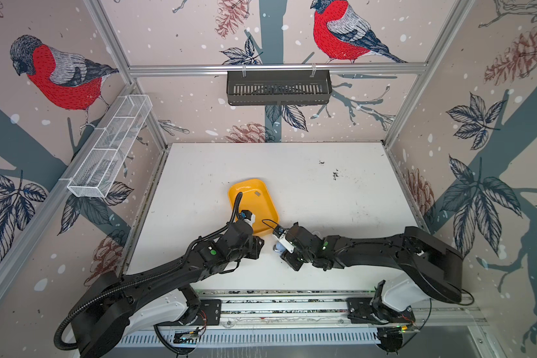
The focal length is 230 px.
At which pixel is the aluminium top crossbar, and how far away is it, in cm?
(122, 69), 92.6 cm
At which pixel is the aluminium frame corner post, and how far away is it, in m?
(99, 14), 0.777 m
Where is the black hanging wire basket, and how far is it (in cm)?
(278, 88), 105.8 cm
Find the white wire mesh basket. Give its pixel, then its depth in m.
(95, 171), 0.726 m
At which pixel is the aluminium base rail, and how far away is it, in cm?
(287, 318), 73.8 cm
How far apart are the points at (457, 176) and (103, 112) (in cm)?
125.7
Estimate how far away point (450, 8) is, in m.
0.797
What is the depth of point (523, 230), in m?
0.596
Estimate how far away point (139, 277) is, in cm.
47.0
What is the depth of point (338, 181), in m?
1.086
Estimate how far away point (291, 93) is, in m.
1.067
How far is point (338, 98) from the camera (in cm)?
108.3
